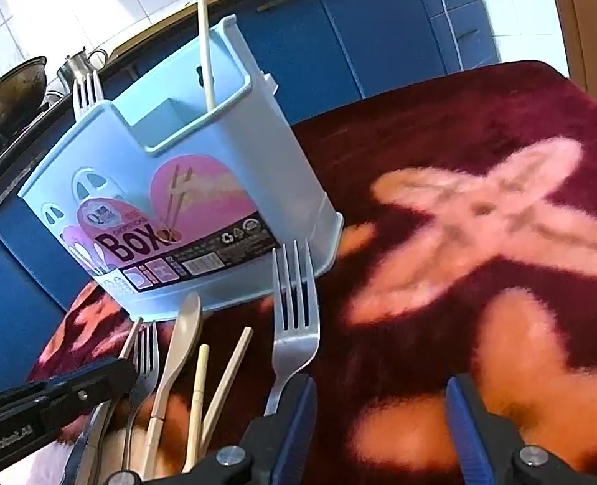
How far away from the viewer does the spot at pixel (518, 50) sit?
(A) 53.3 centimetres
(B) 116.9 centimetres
B
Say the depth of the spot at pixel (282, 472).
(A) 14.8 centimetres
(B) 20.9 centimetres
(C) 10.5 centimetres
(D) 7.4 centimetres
D
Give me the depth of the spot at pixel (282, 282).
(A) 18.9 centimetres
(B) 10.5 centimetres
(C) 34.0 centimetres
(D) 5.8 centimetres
A
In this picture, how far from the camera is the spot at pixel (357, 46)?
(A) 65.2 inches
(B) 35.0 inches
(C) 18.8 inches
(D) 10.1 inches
B
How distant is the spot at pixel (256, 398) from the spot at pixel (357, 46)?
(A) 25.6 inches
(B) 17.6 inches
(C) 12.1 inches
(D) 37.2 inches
D
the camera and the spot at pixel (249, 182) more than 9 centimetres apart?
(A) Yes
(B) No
A
